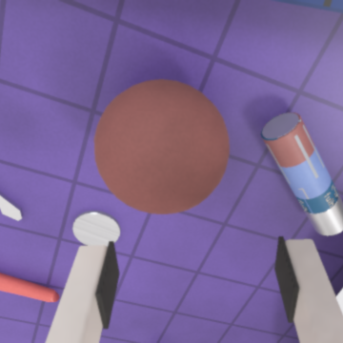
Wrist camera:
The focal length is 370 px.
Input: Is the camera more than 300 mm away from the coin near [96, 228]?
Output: no
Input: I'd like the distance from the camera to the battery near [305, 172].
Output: 123 mm
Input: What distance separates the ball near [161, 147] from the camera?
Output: 93 mm
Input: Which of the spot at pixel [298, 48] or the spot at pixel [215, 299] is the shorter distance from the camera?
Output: the spot at pixel [298, 48]
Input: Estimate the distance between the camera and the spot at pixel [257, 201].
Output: 148 mm
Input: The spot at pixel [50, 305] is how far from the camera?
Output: 187 mm
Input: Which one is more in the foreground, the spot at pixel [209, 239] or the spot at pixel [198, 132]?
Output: the spot at pixel [198, 132]
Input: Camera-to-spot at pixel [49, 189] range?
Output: 147 mm
